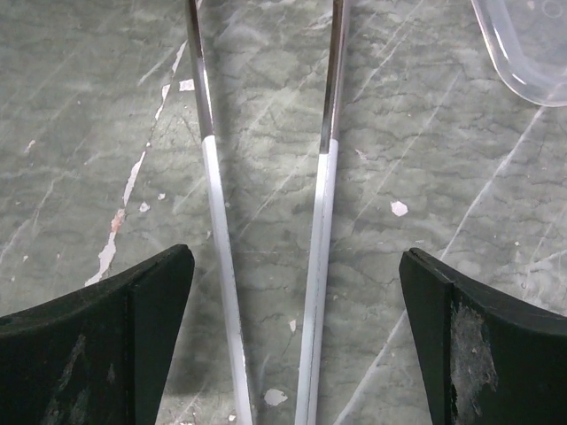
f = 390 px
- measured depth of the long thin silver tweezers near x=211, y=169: 172 millimetres
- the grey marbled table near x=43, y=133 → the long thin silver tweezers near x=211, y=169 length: 77 millimetres
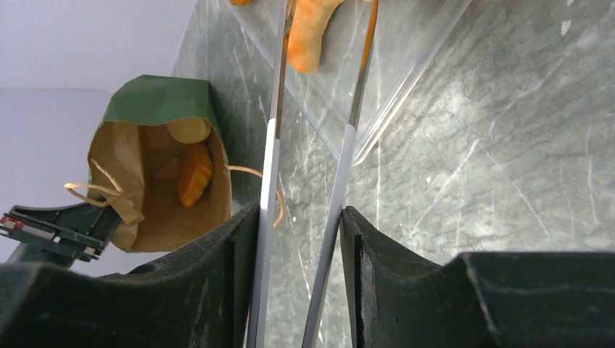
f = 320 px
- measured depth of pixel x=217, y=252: 87 millimetres
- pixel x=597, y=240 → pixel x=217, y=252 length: 186 millimetres
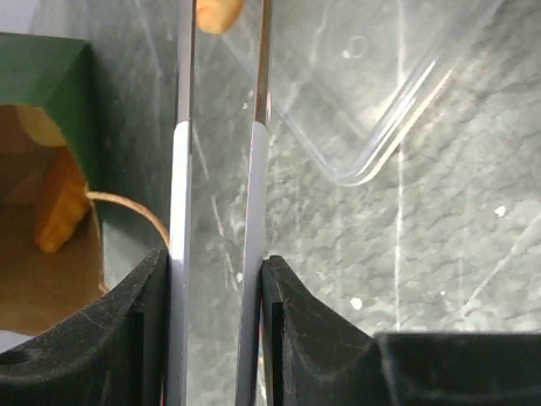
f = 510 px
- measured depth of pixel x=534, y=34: 188 millimetres
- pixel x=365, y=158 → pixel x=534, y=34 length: 94 millimetres
